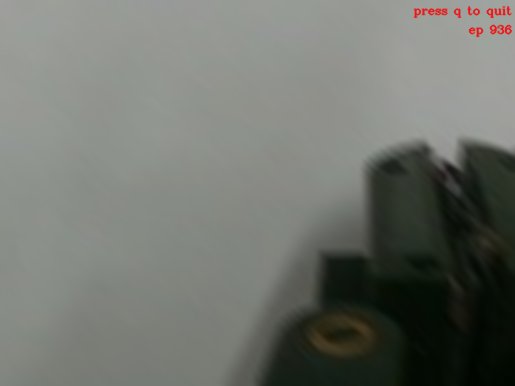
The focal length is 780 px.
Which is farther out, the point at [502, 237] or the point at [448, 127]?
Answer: the point at [448, 127]
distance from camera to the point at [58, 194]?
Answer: 119 millimeters
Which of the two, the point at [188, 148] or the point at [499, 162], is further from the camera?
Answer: the point at [188, 148]
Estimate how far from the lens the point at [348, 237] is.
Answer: 113 millimeters
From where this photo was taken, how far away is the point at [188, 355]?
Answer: 109 millimeters
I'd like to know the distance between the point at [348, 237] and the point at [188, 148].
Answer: 28 millimeters
